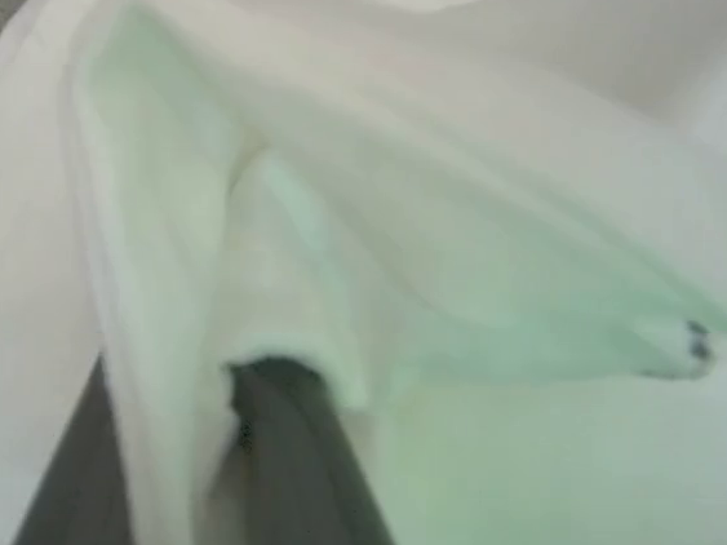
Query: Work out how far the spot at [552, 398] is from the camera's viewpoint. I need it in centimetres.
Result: 14.4 cm
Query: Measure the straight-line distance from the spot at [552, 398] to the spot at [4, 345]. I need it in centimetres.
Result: 11.4 cm
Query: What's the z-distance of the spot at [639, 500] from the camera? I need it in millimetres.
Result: 150 mm
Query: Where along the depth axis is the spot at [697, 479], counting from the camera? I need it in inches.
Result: 5.9 in
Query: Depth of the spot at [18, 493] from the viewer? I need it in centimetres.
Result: 13.4 cm
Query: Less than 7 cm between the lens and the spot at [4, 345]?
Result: no
